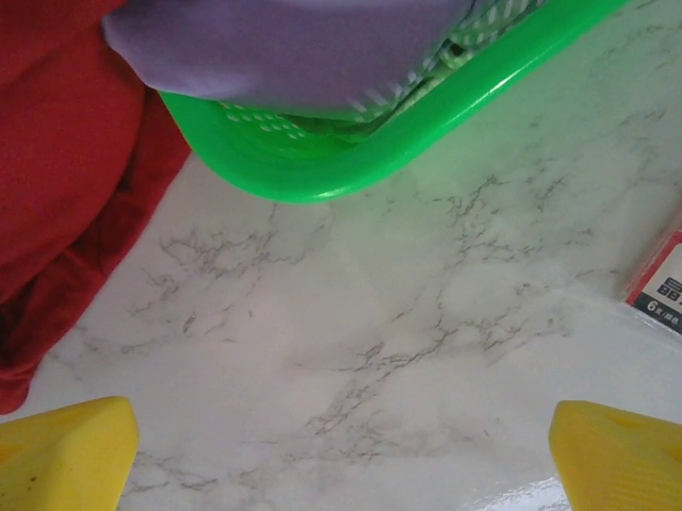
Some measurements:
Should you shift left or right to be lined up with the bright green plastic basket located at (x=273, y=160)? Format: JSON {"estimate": "left"}
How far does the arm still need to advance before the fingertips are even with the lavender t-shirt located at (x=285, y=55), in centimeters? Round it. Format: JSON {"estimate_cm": 12}
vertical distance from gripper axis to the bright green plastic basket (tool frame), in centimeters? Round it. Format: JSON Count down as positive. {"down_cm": -4}
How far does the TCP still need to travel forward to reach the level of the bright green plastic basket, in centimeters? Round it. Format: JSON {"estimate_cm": 10}
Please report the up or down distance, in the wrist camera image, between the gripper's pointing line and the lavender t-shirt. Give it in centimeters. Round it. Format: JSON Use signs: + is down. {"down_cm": -8}
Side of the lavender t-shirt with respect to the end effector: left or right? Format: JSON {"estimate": "left"}
